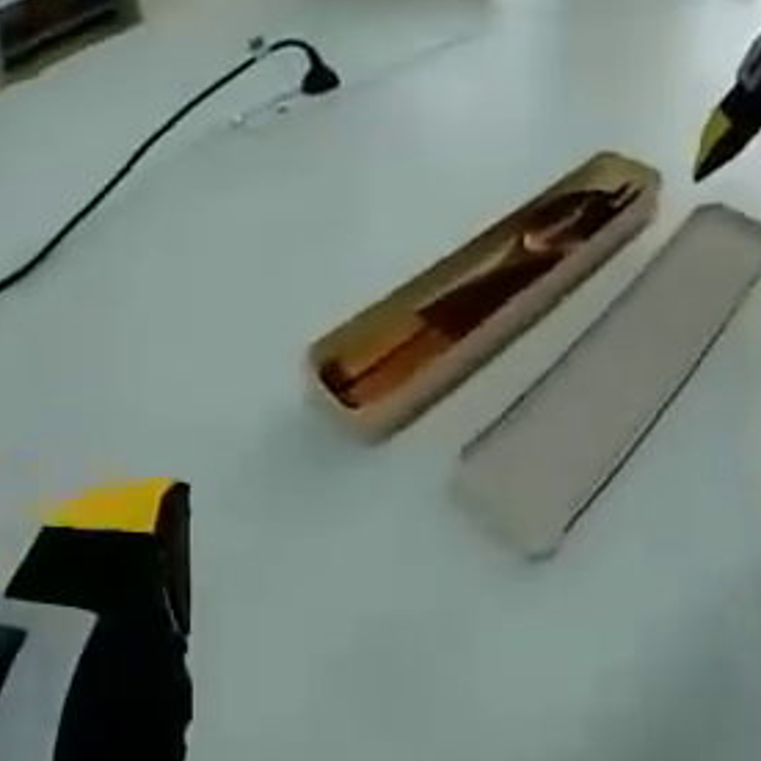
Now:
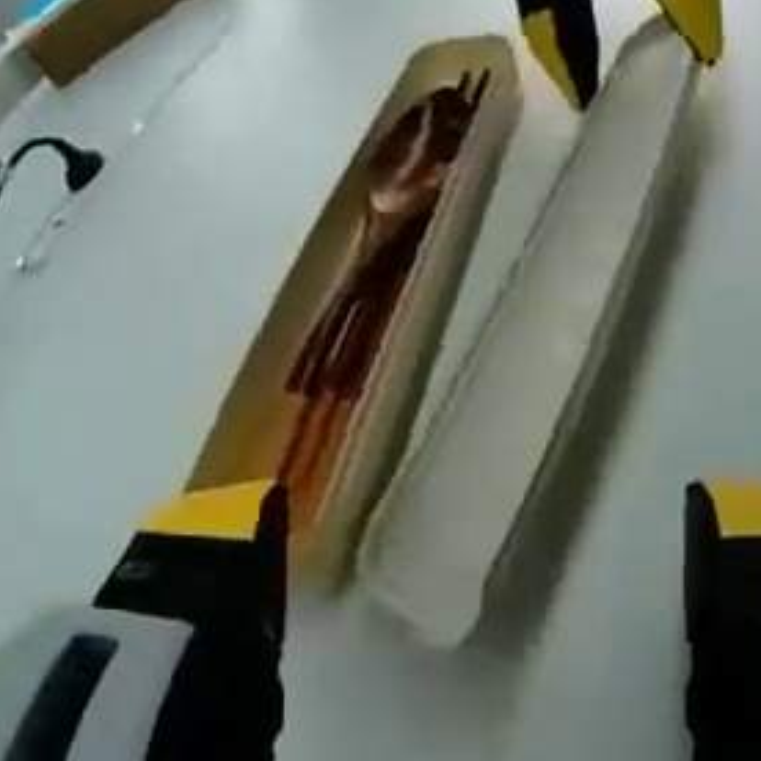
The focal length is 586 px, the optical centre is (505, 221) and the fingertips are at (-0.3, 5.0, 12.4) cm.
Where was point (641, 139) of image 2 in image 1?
[696, 293]
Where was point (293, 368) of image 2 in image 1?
[427, 304]
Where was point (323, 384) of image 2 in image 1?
[437, 323]
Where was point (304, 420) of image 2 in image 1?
[416, 336]
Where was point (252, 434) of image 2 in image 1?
[379, 331]
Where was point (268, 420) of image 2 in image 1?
[393, 325]
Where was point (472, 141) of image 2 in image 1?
[603, 235]
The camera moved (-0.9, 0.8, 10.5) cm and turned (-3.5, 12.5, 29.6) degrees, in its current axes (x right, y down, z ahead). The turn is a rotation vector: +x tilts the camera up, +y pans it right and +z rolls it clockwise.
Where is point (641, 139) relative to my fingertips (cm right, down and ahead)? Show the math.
Match in image 1: (696, 293)
Lens distortion: too large to triangulate
Estimated depth: about 18.7 cm
Right of the camera: about 4.5 cm
Down from the camera: about -2.7 cm
From the fingertips = (right, down, depth) - fingertips = (4.5, -2.7, 18.7) - (-0.3, 5.0, 12.4) = (4.8, -7.7, 6.3) cm
Between the fingers? no
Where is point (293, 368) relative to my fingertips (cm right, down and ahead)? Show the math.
Match in image 1: (427, 304)
Lens distortion: too large to triangulate
Estimated depth: about 17.7 cm
Right of the camera: about -6.9 cm
Down from the camera: about 4.7 cm
From the fingertips = (right, down, depth) - fingertips = (-6.9, 4.7, 17.7) - (-0.3, 5.0, 12.4) = (-6.6, -0.3, 5.3) cm
Between the fingers? no
